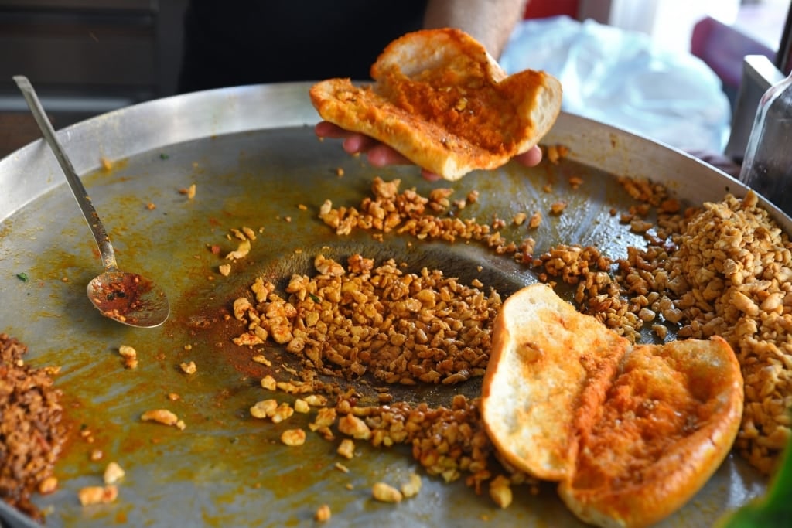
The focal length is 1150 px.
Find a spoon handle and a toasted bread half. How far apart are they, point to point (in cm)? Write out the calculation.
Spoon handle: at (69, 172), depth: about 67.7 cm
Toasted bread half: at (443, 104), depth: about 72.7 cm
Offset in the image plane: about 22.8 cm
Depth offset = 72.7 - 67.7 = 5.0 cm
Distance = sqrt(offset in the image plane^2 + depth offset^2) = sqrt(22.8^2 + 5.0^2) = 23.3 cm
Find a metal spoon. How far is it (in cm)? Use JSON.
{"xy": [113, 282], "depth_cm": 65.9}
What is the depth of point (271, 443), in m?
0.582
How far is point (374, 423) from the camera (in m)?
0.594
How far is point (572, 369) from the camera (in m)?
0.601
